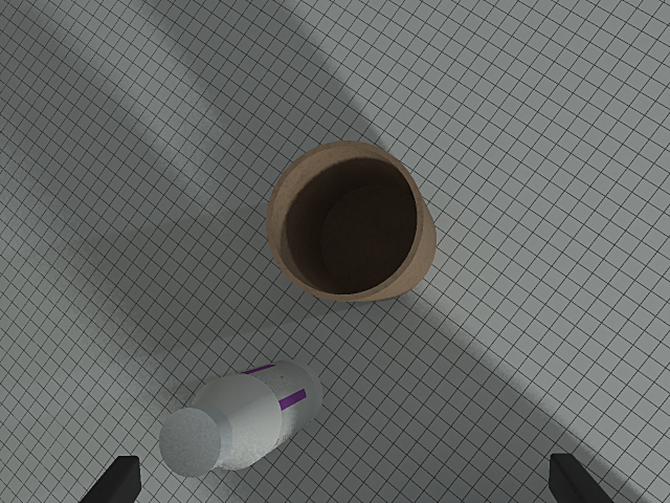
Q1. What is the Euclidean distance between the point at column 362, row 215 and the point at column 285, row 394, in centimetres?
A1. 13.2 centimetres

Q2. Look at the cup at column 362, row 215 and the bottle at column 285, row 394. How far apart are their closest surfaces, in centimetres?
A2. 5.5 centimetres

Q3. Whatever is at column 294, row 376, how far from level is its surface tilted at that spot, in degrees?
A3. 90°

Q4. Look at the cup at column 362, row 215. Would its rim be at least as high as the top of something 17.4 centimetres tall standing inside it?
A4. No

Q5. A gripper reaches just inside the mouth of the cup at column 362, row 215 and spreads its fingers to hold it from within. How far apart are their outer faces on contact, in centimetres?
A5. 7.5 centimetres

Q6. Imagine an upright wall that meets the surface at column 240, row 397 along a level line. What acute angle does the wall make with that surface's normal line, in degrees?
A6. 70°

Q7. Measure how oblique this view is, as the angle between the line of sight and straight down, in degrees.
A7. 14°

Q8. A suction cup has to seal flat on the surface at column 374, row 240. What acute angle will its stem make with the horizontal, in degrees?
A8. 90°

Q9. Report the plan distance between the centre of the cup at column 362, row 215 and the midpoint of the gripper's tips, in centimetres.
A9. 8.7 centimetres

